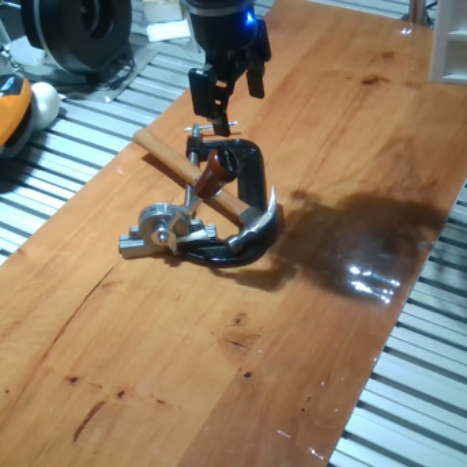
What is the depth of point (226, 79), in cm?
77.0
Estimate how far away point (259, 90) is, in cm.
85.7
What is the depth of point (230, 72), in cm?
76.4
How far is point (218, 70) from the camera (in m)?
0.75
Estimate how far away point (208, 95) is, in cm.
74.3
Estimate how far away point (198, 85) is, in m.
0.74
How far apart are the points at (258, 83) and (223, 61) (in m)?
0.10
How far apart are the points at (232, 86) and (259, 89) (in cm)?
8.8
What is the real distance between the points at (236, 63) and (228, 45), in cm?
3.5
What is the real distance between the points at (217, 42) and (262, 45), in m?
0.11
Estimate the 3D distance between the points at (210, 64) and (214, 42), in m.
0.03
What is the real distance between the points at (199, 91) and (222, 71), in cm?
3.8
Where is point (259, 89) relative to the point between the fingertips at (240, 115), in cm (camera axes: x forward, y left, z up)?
1.0, -2.5, 3.7
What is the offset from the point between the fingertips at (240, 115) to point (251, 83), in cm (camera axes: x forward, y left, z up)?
1.0, -1.4, 4.5
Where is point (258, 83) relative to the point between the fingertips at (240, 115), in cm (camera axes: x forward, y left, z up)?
0.4, -2.4, 4.3
